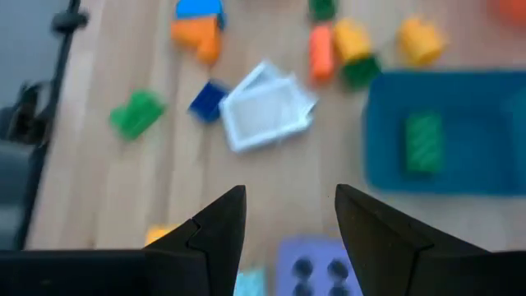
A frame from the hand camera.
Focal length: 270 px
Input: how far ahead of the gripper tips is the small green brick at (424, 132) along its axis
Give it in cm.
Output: 18.6
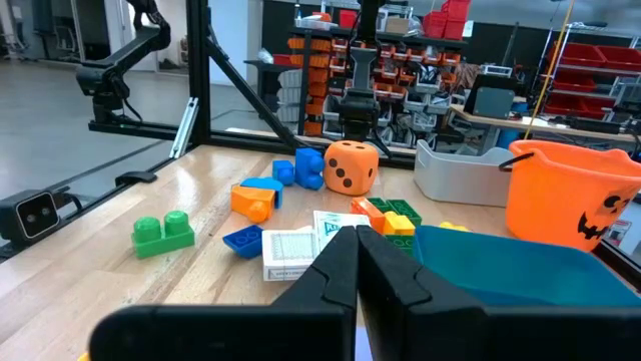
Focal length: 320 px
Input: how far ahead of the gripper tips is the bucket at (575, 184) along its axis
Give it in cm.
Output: 27.1
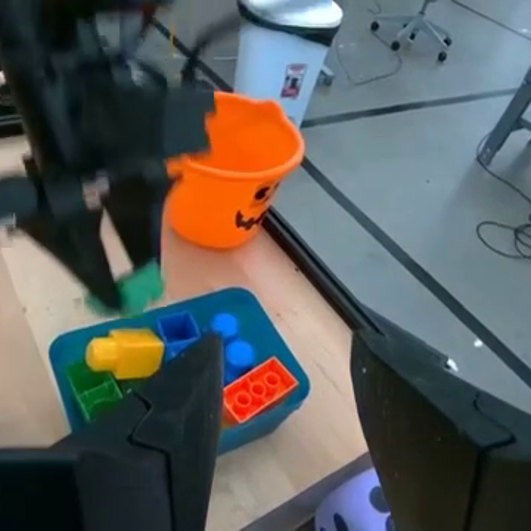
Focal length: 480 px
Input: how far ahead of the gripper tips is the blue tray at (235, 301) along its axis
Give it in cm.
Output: 31.4
